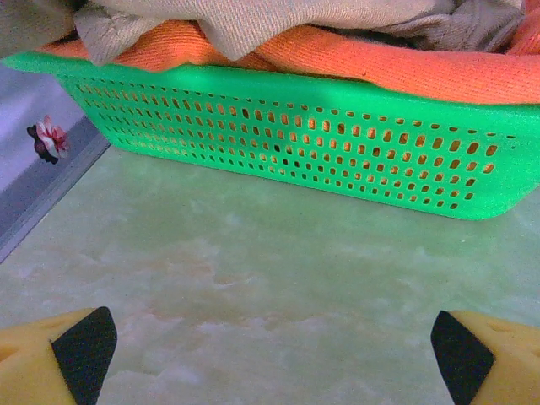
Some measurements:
(1) So how far is the green basket at pixel 295,143 from the beige-khaki garment at pixel 278,22? Measure in cm. Use a full sentence.
Solution: The beige-khaki garment at pixel 278,22 lies at a distance from the green basket at pixel 295,143 of about 7.7 centimetres.
(2) What's the range from the camera to the beige-khaki garment at pixel 278,22? Measure in cm. Use a full sentence.
Solution: The beige-khaki garment at pixel 278,22 lies at roughly 11.1 centimetres from the camera.
(3) Give the depth of the spot at pixel 407,294 relative to the camera. Measure in cm. Use a full sentence.
Solution: The estimated depth of the spot at pixel 407,294 from the camera is 17.3 centimetres.
(4) What's the distance to the green basket at pixel 295,143 from the camera position? Measure in cm. Use a full sentence.
Solution: Seen from the camera, the green basket at pixel 295,143 lies at a depth of 18.2 centimetres.
(5) how far away is the spot at pixel 415,127 from the camera in this shot
Measure in cm. Use a full sentence.
Solution: The camera is separated from the spot at pixel 415,127 by 14.5 centimetres.
(6) The orange garment at pixel 405,72 is less than 5 centimetres from camera, true? Return a boolean.
Solution: False
(7) When you look at this picture and think about how far things are from the camera, which would you say is nearer, the spot at pixel 223,158 or the spot at pixel 300,99? Use a full sentence.
Solution: Comparing the spot at pixel 223,158 and the spot at pixel 300,99, the smaller distance from the camera belongs to the spot at pixel 300,99.
(8) Which is farther out, the spot at pixel 364,35 or the spot at pixel 221,323? Use a full sentence.
Solution: Depth comparison of the spot at pixel 364,35 and the spot at pixel 221,323: the farther is the spot at pixel 221,323.
